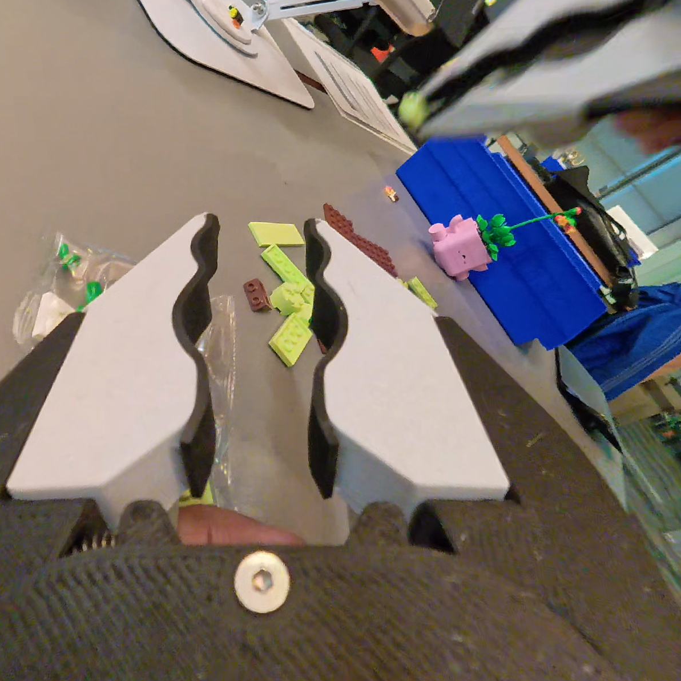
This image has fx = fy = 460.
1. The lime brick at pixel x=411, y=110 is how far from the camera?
8.2 in
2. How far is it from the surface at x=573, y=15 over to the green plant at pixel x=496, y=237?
12.7 in
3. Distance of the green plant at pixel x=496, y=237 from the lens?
19.8 in
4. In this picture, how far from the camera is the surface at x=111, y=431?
2.7 in
